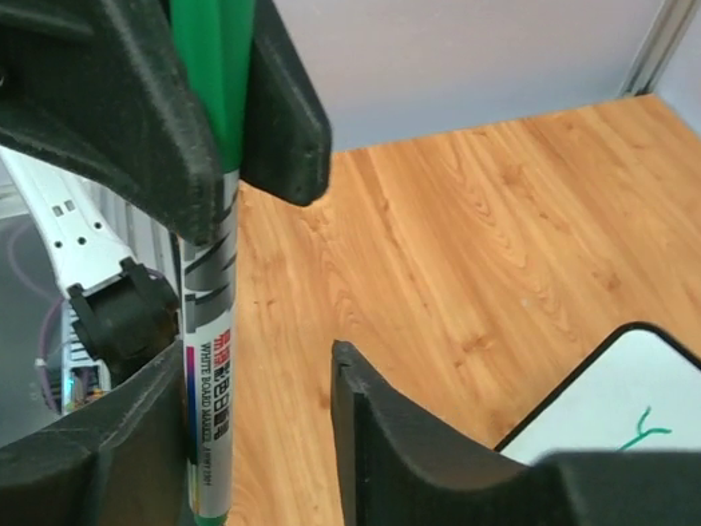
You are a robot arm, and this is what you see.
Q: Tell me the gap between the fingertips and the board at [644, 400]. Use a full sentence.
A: The board at [644, 400] is located 34.1 centimeters from the end effector's fingertips.
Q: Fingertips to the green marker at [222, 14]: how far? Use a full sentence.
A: The Euclidean distance from the gripper fingertips to the green marker at [222, 14] is 8.9 centimeters.
